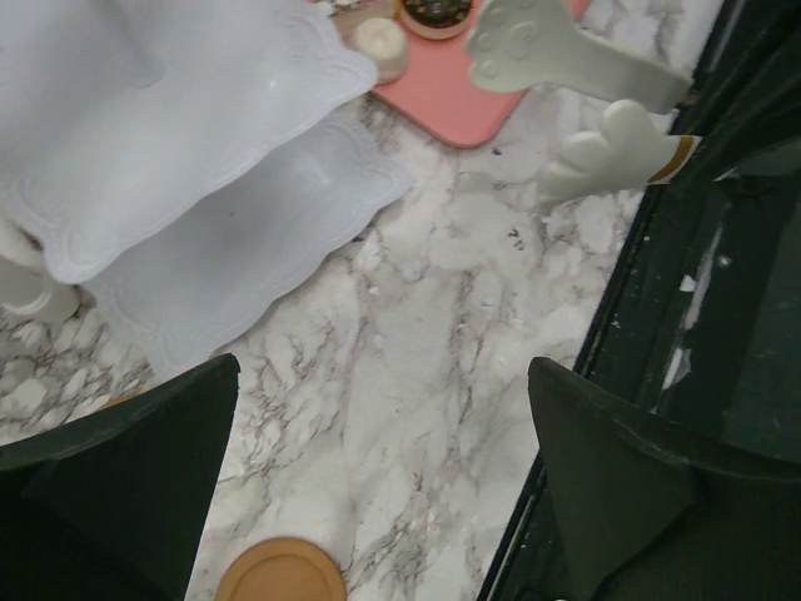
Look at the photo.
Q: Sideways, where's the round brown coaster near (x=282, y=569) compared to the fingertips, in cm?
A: Left by 8 cm
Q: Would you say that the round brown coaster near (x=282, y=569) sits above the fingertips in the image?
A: No
